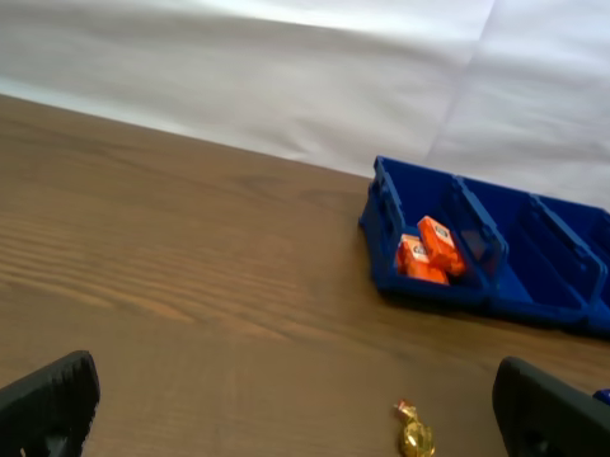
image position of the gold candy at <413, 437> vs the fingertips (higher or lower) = lower
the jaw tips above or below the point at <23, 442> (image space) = above
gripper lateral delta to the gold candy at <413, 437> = right: 7.4 centimetres
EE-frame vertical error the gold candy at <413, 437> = down: 16.4 centimetres
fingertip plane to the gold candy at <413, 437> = 11.1 centimetres
